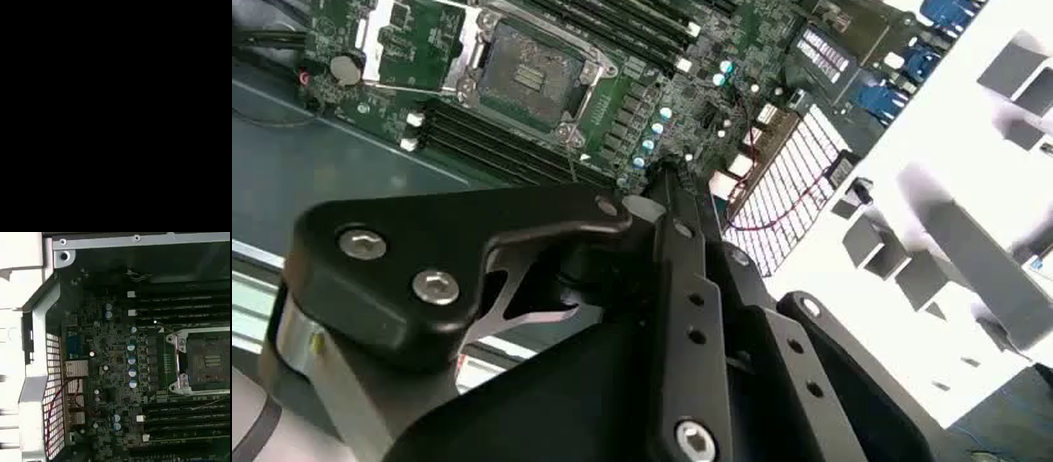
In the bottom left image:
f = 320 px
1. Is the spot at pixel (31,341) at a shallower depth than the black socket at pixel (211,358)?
Yes.
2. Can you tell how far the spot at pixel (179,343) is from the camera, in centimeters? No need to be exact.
36 cm.
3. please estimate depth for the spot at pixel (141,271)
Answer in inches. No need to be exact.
13 in.
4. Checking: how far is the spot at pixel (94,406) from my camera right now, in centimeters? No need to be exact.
36 cm.
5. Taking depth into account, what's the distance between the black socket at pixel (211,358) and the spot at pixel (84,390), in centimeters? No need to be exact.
15 cm.
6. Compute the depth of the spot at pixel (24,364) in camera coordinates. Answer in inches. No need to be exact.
9 in.
